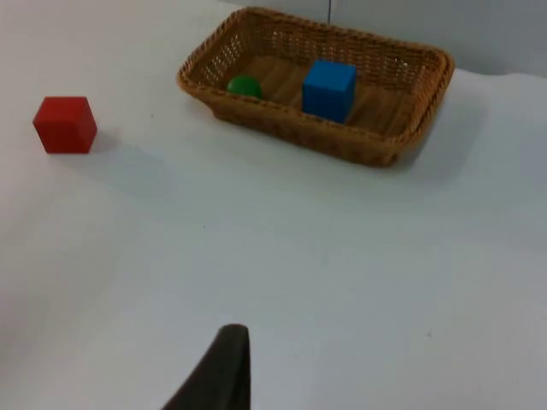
Prompt: In terms of actual physical length, which is longer, the red cube at (65, 125) or the basket at (267, 44)?
Response: the basket

Prompt: The green ball stays put; if you carried the red cube at (65, 125) there, would you move it right or left across the image?
Response: right

Prompt: width of the green ball more than 0.02 m?
Response: yep

